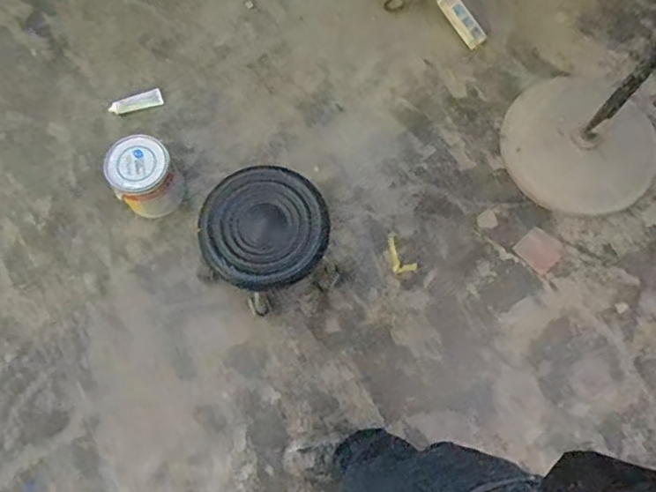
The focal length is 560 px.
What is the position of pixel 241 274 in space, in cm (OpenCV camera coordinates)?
(-18.9, 6.2, 121.5)

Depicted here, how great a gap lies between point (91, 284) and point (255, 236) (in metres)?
0.478

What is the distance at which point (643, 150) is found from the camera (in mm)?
1471

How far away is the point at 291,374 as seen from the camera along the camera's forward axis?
1.330 metres

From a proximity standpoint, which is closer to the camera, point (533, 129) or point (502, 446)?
point (502, 446)

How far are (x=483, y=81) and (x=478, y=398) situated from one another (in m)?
0.855

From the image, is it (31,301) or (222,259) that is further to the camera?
(31,301)

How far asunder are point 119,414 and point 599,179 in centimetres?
131.9

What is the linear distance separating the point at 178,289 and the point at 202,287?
0.211ft

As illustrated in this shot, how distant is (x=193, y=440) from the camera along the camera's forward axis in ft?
4.241

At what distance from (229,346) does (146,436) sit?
273 mm

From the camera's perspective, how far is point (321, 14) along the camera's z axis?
162.5 cm

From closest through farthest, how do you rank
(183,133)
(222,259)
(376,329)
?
1. (222,259)
2. (376,329)
3. (183,133)

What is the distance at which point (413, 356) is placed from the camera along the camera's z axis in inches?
53.01

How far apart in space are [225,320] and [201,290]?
9.4cm

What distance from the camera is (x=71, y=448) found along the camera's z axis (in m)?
1.262

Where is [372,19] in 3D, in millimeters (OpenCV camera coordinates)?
(129, -657, 1625)

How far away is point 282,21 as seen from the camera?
161.8 centimetres

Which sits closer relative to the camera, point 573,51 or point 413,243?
point 413,243

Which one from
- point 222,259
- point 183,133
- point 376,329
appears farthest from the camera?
point 183,133

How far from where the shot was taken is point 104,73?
1.569 meters

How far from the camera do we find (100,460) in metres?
1.265

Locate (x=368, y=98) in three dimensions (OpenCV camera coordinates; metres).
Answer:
(0.112, -0.412, 1.562)
